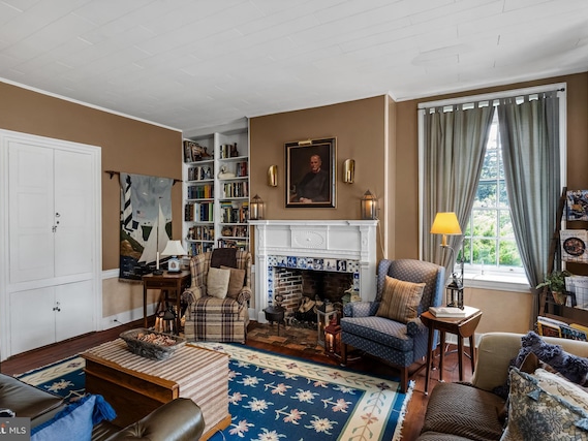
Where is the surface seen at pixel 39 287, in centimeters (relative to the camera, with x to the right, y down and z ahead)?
(-278, 74, 370)

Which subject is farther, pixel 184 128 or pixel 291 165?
pixel 184 128

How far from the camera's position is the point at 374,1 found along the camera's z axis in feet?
7.18

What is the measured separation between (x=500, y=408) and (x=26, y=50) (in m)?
4.13

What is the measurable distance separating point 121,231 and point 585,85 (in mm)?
5358

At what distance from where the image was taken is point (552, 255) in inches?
130

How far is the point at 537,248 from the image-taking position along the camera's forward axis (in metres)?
3.36

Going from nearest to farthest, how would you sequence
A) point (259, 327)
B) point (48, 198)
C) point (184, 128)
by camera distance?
1. point (48, 198)
2. point (259, 327)
3. point (184, 128)

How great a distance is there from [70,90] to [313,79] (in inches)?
104

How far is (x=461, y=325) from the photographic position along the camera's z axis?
2.68 metres

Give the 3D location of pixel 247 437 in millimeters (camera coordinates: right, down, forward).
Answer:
(-304, 1417, 2228)

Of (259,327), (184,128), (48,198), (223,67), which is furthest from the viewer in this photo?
(184,128)

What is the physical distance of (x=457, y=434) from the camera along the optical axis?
63.0 inches

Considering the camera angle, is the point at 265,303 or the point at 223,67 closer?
the point at 223,67

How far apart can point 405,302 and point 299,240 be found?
161 centimetres

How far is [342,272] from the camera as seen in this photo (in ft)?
13.6

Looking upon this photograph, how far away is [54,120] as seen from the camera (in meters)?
3.81

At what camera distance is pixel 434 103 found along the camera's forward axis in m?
3.86

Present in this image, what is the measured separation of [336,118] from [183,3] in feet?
7.47

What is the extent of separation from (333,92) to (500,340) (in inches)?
114

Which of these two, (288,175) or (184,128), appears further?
(184,128)

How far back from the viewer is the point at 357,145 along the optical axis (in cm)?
398

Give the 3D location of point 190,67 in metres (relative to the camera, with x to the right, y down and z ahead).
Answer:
(-0.96, -1.42, 3.16)
